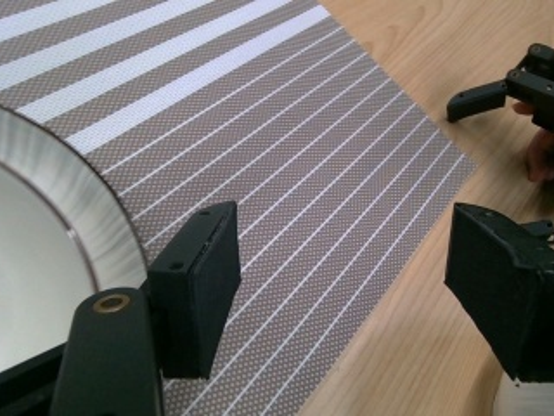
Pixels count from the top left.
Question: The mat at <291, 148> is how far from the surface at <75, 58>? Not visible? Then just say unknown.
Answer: roughly 11.8 centimetres

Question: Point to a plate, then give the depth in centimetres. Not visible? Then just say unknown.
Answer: <23, 215>, 15.6 centimetres

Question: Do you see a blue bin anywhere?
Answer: no

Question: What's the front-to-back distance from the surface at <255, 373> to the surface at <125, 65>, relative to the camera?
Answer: roughly 3.4 centimetres

